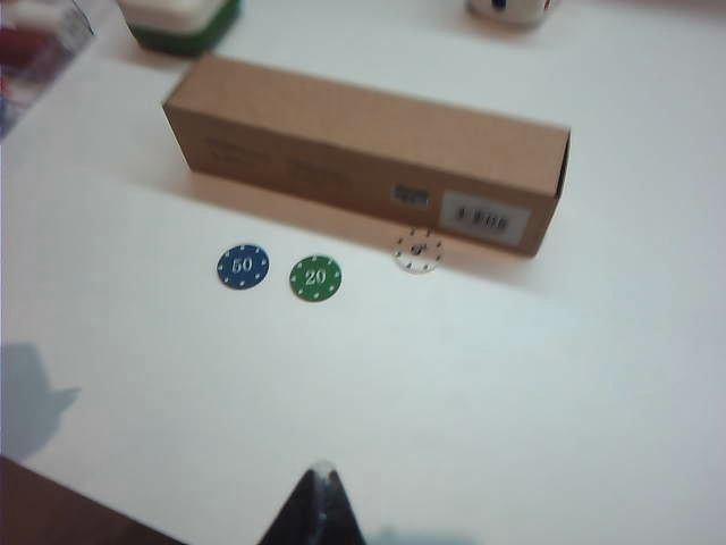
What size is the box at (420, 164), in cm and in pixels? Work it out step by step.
Actual size ~ 28.9 cm
Edge pixels: (166, 112), (561, 194)
Size in the image = sqrt((561 - 166)**2 + (194 - 112)**2) = 403 px
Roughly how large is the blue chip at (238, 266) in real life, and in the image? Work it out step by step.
Actual size ~ 3.8 cm
Edge pixels: (218, 266), (268, 266)
Size in the image = 268 - 218 = 50 px
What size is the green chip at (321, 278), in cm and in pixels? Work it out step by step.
Actual size ~ 3.9 cm
Edge pixels: (289, 278), (342, 278)
Size in the image = 342 - 289 = 53 px
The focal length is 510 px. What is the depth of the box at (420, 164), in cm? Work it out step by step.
Depth = focal length * actual size / size in the image = 510 * 28.9 / 403 = 36.6 cm
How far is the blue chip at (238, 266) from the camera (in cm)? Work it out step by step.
Depth = focal length * actual size / size in the image = 510 * 3.8 / 50 = 38.8 cm
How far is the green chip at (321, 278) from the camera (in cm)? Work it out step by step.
Depth = focal length * actual size / size in the image = 510 * 3.9 / 53 = 37.5 cm
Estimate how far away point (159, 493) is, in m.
0.307
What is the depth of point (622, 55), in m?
0.491
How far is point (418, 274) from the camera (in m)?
0.379
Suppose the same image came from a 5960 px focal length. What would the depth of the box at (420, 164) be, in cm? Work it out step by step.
Depth = focal length * actual size / size in the image = 5960 * 28.9 / 403 = 427.4 cm
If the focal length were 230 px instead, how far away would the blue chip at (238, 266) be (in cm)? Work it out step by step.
Depth = focal length * actual size / size in the image = 230 * 3.8 / 50 = 17.5 cm
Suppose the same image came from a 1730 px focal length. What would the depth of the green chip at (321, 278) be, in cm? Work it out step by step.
Depth = focal length * actual size / size in the image = 1730 * 3.9 / 53 = 127.3 cm
